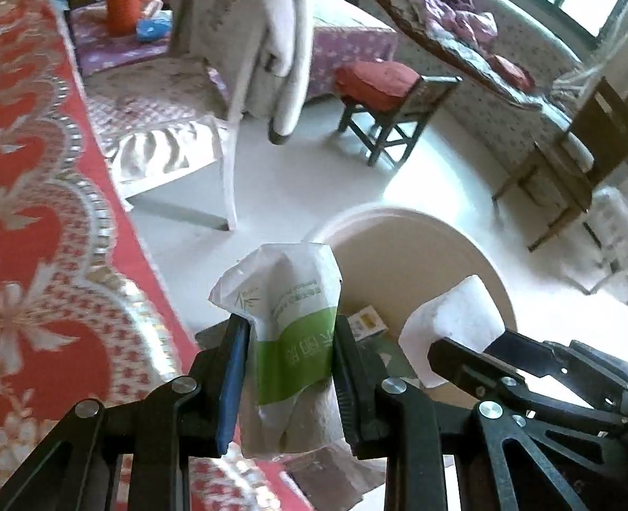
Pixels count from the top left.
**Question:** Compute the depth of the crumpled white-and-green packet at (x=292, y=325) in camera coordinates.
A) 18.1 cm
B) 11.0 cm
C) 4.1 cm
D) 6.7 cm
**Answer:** B) 11.0 cm

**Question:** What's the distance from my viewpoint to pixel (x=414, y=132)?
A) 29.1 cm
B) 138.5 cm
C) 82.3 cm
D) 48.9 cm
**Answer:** B) 138.5 cm

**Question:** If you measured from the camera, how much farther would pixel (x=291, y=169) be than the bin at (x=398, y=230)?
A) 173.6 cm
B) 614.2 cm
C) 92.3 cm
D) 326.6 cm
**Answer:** C) 92.3 cm

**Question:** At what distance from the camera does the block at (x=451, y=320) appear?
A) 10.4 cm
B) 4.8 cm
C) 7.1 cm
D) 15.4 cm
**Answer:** D) 15.4 cm

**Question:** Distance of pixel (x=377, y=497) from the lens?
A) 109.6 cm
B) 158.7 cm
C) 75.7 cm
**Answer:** C) 75.7 cm

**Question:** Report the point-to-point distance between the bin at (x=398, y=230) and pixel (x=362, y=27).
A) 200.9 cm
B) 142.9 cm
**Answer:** B) 142.9 cm

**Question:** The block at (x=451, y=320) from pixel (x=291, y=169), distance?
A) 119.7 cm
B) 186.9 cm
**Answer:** A) 119.7 cm

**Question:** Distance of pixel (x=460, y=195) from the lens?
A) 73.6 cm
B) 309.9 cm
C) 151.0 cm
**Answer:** C) 151.0 cm

